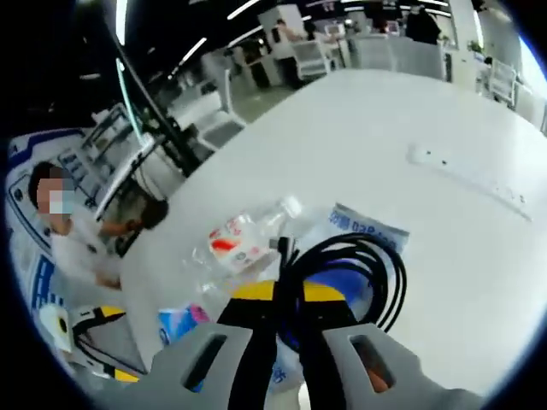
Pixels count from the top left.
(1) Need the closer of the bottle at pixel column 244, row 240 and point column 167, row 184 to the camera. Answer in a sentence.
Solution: The nearer to the camera, of the bottle at pixel column 244, row 240 and point column 167, row 184, is the bottle at pixel column 244, row 240.
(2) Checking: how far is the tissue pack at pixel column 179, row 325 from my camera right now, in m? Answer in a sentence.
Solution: Along the camera's viewing axis, the tissue pack at pixel column 179, row 325 is 0.168 m out.
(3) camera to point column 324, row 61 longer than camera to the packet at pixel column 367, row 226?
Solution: yes
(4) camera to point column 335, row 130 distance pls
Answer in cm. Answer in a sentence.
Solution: Point column 335, row 130 appears at a camera distance of 35.2 cm.
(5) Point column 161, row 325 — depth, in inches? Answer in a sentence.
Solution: The camera is separated from point column 161, row 325 by 7.4 in.
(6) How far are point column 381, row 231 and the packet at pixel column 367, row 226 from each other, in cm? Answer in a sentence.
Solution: The direct distance between point column 381, row 231 and the packet at pixel column 367, row 226 works out to 1.7 cm.
